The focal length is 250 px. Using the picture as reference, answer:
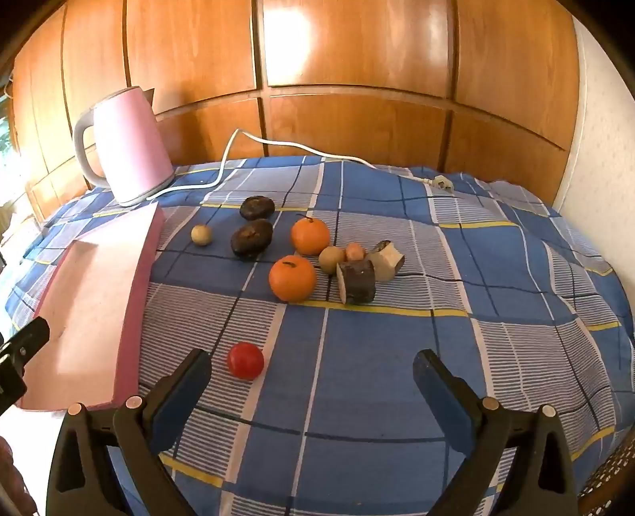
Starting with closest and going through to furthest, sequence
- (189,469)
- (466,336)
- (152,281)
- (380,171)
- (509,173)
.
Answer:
1. (189,469)
2. (466,336)
3. (152,281)
4. (380,171)
5. (509,173)

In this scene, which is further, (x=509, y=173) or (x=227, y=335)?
(x=509, y=173)

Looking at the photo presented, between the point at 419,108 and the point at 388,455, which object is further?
the point at 419,108

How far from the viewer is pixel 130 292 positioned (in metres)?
0.17

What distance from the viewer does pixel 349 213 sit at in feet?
1.05

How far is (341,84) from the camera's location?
15.68 inches

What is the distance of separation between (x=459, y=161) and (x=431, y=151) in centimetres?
7.1

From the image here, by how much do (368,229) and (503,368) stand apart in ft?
0.70

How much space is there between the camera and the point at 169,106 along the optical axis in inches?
17.31

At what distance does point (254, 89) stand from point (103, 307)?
0.48m

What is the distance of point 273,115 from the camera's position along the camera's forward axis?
45.7 cm

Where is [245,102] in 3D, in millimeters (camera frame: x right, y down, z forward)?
(-152, -341, 440)

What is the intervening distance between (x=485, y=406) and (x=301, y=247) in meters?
0.21

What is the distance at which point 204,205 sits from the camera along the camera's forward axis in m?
0.34

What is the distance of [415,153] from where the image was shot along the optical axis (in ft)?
1.53

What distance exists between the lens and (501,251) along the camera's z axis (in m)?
0.26

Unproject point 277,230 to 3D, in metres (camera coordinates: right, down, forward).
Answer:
(-0.048, -0.033, 0.293)

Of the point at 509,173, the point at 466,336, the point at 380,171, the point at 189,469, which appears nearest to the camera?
the point at 189,469

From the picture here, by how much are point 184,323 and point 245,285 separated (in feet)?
0.22

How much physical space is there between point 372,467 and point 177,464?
12.4 cm

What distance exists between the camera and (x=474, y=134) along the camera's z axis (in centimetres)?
40.5

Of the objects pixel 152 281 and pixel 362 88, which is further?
pixel 362 88

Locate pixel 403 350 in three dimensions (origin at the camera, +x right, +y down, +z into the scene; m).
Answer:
(0.066, 0.069, 0.169)
